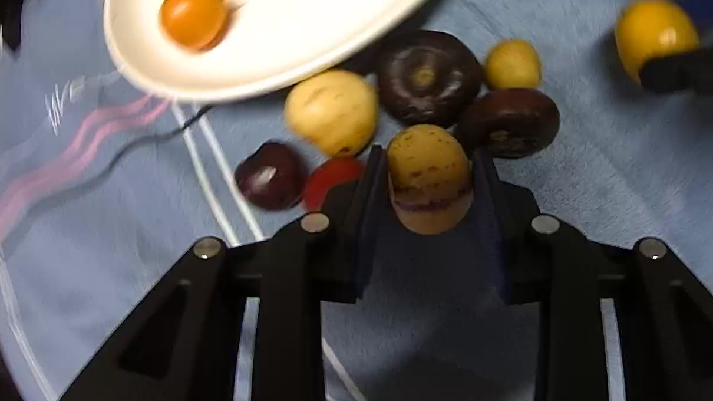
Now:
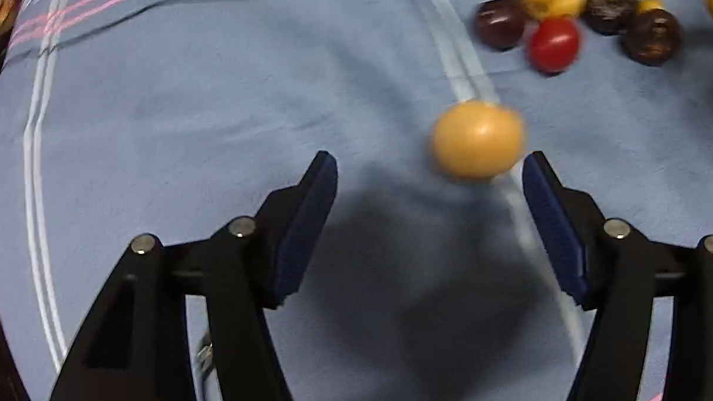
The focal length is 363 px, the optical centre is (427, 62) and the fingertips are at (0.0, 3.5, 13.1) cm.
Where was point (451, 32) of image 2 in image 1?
[226, 200]
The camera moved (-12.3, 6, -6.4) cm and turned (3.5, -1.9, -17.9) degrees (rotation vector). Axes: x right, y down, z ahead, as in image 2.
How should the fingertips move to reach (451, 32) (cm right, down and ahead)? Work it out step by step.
Match in image 1: (226, 200)
Lens distortion: too large to triangulate
Depth by eye ≈ 21.1 cm
Right of the camera = (x − centre x) × depth ÷ focal length = (451 − 427) × 21.1 ÷ 363 = 1.4 cm
Down from the camera = (y − centre y) × depth ÷ focal length = (32 − 62) × 21.1 ÷ 363 = -1.7 cm
From the fingertips = (right, down, depth) − fingertips = (1.4, -1.7, 21.1) − (0.0, 3.5, 13.1) = (1.4, -5.2, 8.0) cm
Would the fingertips close on that exact spot? no
